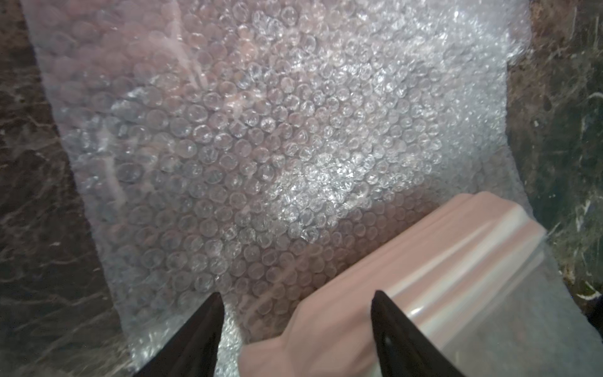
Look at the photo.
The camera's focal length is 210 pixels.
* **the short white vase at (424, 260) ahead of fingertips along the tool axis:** 2.0 centimetres
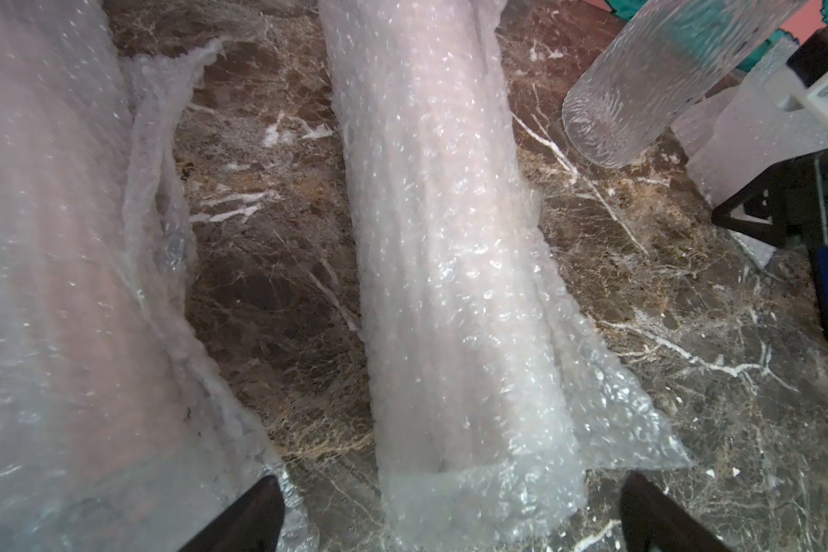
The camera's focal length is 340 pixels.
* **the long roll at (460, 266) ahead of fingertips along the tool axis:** 7.2 centimetres
